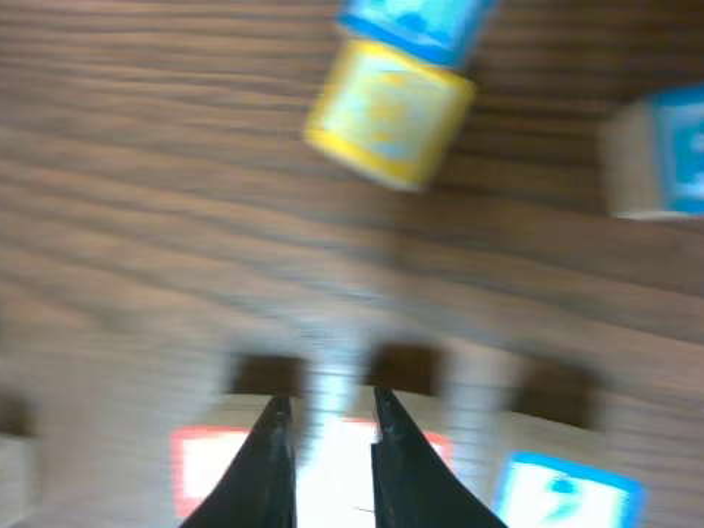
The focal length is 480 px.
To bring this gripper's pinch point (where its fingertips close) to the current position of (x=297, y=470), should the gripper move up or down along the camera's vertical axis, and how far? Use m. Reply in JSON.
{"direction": "down", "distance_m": 0.038}

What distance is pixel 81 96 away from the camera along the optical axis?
17.0cm

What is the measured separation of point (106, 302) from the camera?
0.568ft

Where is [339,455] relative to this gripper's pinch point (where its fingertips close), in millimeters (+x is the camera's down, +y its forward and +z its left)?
(19, 38, -3)

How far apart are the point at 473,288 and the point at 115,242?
12.8 cm

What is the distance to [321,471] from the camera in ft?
0.54

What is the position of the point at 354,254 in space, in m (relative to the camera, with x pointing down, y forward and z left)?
(-0.003, 0.159, -0.001)

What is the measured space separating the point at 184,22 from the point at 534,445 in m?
0.18

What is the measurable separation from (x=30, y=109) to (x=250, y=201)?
96 mm

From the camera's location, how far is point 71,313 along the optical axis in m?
0.17

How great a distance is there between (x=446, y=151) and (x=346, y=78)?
4.4 centimetres

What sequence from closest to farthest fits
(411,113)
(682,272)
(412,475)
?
(412,475) → (411,113) → (682,272)

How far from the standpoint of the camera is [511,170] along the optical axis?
151 mm

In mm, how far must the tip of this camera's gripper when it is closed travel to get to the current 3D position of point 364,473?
45

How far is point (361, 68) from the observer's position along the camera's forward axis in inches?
4.94

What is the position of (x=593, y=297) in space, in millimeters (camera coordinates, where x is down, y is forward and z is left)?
(10, 150, -73)

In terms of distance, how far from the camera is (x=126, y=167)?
16.9 centimetres

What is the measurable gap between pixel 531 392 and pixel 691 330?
0.160ft

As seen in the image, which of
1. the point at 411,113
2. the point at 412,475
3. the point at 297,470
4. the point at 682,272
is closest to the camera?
the point at 412,475

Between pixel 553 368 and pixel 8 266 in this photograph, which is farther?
pixel 8 266

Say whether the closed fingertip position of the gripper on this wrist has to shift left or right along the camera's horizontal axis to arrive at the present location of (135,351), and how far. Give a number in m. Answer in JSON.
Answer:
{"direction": "left", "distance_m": 0.074}

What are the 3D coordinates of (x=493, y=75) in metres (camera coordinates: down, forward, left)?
(-0.058, 0.150, -0.044)

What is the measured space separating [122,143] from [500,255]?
0.453 feet

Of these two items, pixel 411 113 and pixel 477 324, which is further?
pixel 477 324

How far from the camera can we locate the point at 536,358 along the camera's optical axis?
0.502 ft

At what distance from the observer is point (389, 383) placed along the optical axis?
6.30 inches
